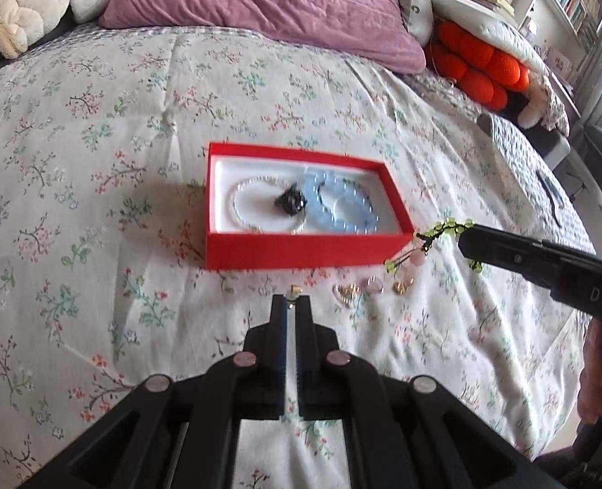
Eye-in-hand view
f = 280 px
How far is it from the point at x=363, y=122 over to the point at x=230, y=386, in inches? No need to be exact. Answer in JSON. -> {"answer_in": 16}
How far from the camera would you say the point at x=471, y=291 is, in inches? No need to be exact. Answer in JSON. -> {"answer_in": 12}
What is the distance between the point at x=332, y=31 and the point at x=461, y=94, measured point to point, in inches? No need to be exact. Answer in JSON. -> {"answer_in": 18}
